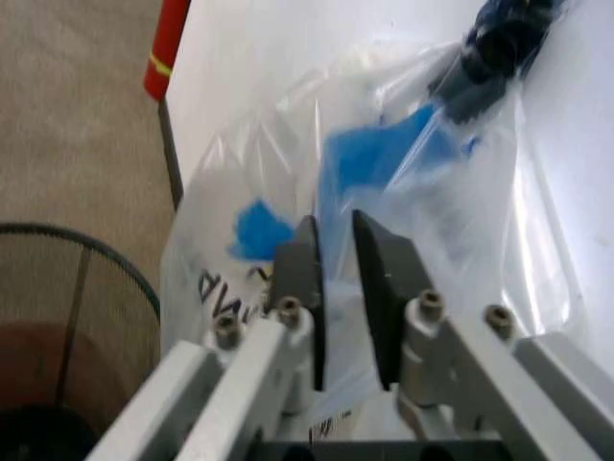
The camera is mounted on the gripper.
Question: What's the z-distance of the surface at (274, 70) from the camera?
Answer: ~52 cm

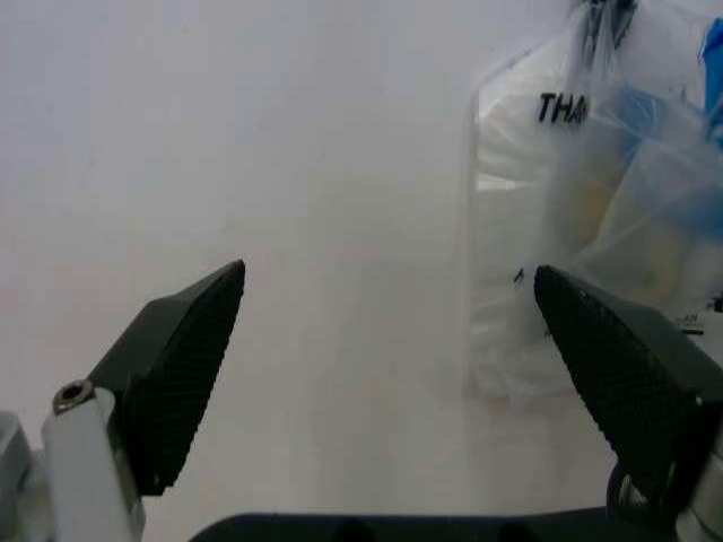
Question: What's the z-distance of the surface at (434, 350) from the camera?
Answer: ~50 cm

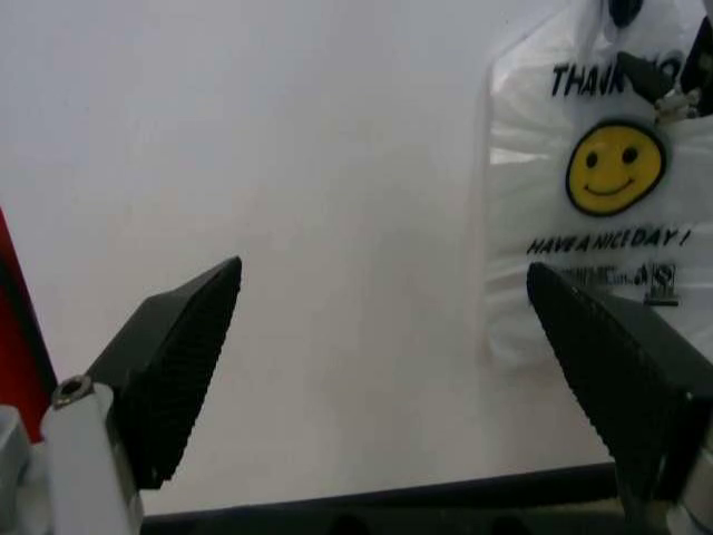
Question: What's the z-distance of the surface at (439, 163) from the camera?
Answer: ~46 cm

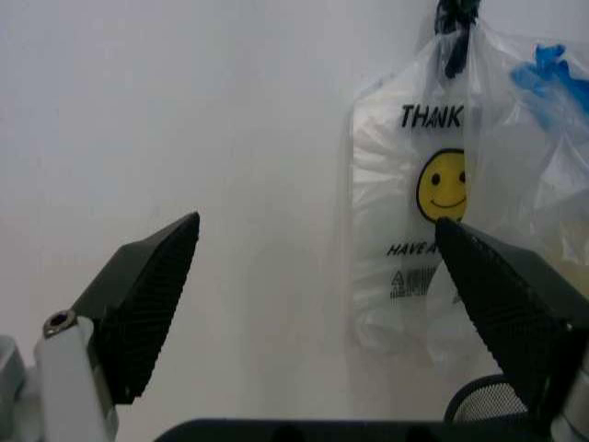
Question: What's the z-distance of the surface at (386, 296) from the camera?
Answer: ~48 cm

